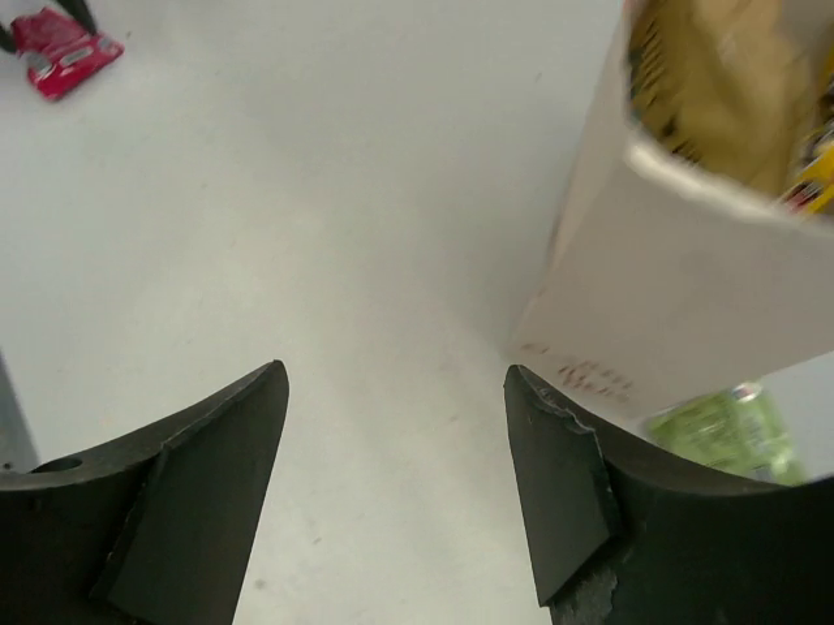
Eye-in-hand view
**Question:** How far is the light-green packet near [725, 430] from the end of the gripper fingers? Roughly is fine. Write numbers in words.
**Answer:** thirty-two centimetres

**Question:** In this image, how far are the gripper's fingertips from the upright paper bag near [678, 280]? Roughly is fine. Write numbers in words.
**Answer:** thirteen centimetres

